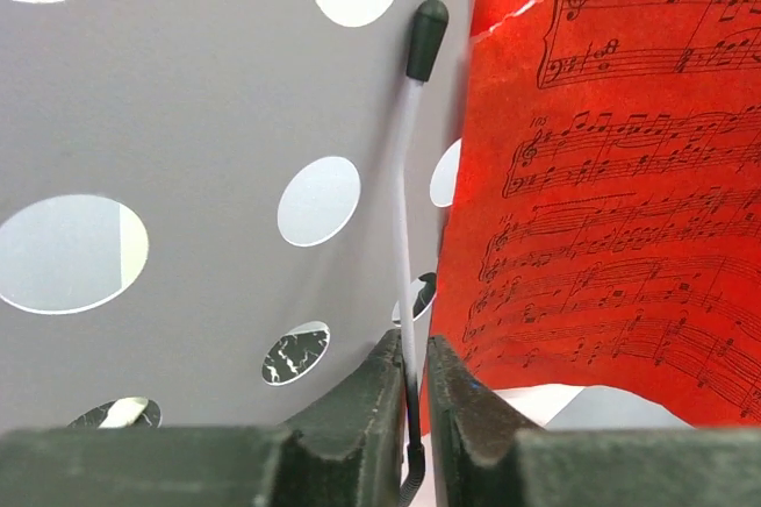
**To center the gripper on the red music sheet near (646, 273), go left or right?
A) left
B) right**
B

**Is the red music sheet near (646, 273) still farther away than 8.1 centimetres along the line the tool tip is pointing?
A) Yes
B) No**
B

